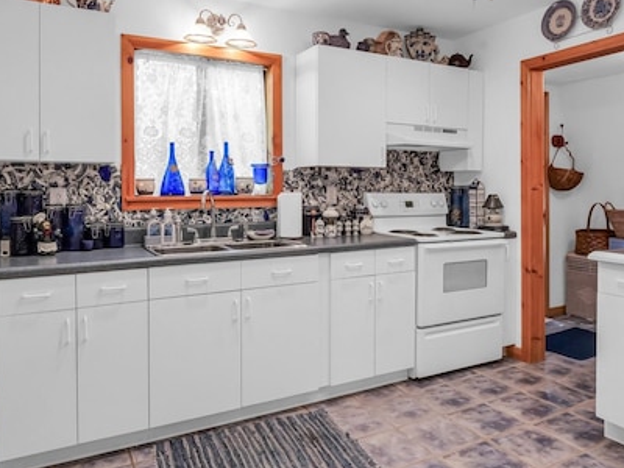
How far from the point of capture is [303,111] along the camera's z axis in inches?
136

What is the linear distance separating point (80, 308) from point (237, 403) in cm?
95

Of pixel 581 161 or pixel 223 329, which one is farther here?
pixel 581 161

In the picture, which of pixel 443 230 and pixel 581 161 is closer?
pixel 443 230

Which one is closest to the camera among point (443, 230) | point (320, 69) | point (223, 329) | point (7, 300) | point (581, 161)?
point (7, 300)

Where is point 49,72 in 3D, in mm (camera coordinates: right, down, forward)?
(-1314, -812, 2564)

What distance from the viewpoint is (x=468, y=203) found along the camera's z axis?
410cm

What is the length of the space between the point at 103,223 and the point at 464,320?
241cm

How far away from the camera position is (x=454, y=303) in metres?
3.47

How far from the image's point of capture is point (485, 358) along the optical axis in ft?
12.0

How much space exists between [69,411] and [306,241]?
157 centimetres

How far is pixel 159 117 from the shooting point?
320 centimetres

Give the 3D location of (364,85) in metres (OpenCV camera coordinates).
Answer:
(0.36, -1.03, 3.46)

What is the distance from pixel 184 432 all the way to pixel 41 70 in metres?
1.97

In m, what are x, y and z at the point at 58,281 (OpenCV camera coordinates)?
(-1.13, 0.21, 2.34)

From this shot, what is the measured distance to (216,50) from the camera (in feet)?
10.6

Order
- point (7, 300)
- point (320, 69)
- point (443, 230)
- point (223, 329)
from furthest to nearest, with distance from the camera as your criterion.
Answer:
1. point (443, 230)
2. point (320, 69)
3. point (223, 329)
4. point (7, 300)

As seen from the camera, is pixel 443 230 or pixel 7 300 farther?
pixel 443 230

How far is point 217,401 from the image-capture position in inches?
108

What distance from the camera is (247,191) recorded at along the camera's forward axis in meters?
3.44

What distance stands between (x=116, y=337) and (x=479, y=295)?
2.36 meters

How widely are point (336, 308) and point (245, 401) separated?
724 mm

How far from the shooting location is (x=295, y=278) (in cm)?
291
